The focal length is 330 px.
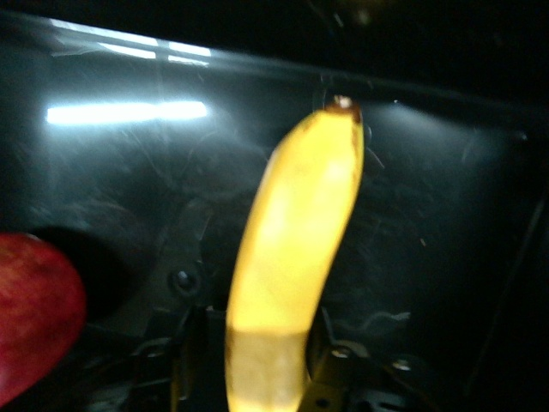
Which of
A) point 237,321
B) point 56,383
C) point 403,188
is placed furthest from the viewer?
point 403,188

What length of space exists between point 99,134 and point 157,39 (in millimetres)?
51

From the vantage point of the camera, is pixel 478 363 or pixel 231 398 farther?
pixel 478 363

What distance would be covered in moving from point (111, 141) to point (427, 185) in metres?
0.14

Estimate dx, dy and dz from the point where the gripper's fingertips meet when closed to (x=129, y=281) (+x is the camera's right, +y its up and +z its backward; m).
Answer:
(-0.065, 0.025, -0.005)

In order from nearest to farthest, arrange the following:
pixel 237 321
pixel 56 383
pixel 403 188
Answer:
pixel 56 383, pixel 237 321, pixel 403 188

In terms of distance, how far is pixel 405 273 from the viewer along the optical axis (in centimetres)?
15.3

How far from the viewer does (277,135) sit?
0.15 metres

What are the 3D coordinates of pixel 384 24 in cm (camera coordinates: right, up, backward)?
(4.3, 7.4, -13.2)

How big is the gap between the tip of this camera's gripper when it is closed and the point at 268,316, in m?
0.05

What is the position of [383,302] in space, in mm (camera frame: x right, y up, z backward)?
(50, -44, -158)

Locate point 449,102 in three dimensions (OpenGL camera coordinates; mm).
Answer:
(71, 44, -135)

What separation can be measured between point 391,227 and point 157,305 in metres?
0.12

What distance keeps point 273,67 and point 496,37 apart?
8.9 centimetres

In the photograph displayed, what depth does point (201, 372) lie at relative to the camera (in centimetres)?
17.5

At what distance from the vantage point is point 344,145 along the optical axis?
112 mm

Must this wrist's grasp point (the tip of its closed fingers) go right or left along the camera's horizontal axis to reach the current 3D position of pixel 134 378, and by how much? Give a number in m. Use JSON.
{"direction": "left", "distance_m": 0.035}

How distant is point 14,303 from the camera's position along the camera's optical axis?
122 millimetres

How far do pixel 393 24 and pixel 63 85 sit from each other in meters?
0.15

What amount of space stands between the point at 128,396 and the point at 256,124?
0.365 ft

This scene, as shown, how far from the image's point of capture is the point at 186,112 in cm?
14.8

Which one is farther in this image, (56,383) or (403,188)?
(403,188)

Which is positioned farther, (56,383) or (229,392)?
(229,392)

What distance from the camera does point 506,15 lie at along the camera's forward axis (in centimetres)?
12.8

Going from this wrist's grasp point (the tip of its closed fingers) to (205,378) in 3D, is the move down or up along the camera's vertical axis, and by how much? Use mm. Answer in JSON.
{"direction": "down", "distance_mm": 28}

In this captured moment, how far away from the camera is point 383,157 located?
143 millimetres

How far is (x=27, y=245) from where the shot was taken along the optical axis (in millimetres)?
146
